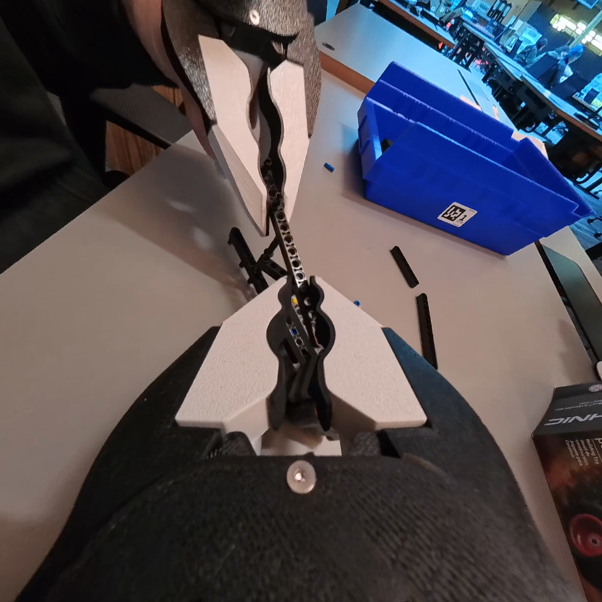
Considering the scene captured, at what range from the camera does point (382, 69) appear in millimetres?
678

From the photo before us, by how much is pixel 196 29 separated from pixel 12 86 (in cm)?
15.3

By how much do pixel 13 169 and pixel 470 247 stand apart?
1.650ft

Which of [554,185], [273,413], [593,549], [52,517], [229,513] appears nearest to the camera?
[229,513]

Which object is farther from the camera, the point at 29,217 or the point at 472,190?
the point at 472,190

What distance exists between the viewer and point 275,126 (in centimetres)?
16.0

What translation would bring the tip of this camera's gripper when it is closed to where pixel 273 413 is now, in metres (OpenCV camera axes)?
(-0.008, 0.047, -0.079)

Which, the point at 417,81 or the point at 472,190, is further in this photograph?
the point at 417,81

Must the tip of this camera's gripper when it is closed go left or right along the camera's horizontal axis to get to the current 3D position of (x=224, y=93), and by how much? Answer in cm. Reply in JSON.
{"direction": "left", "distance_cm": 4.2}

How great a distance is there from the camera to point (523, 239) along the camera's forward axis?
371mm

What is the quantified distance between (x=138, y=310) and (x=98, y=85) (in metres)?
0.242

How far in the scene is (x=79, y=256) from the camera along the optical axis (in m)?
0.175

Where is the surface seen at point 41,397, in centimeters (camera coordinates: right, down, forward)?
(-13.5, 5.0, 13.1)

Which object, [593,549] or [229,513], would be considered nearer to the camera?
[229,513]

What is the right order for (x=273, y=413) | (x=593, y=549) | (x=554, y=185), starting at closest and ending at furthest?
(x=273, y=413) < (x=593, y=549) < (x=554, y=185)

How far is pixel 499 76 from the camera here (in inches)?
134.37

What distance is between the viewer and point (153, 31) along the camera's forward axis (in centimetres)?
16.3

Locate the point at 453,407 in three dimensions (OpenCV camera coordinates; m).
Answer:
(0.041, 0.028, 0.067)

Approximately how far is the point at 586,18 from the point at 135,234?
7304mm

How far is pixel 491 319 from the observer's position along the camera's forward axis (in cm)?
30.6

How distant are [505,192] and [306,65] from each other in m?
0.290

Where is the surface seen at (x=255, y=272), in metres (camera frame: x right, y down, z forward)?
(-0.033, -0.021, 0.187)

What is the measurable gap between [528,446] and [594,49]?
6918mm

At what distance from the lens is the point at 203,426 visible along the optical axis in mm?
63

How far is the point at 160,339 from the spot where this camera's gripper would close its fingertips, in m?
0.102

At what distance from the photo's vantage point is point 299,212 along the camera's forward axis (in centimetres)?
28.3

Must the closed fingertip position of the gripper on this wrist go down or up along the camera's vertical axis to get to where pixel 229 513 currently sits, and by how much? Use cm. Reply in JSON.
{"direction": "down", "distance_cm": 5.2}
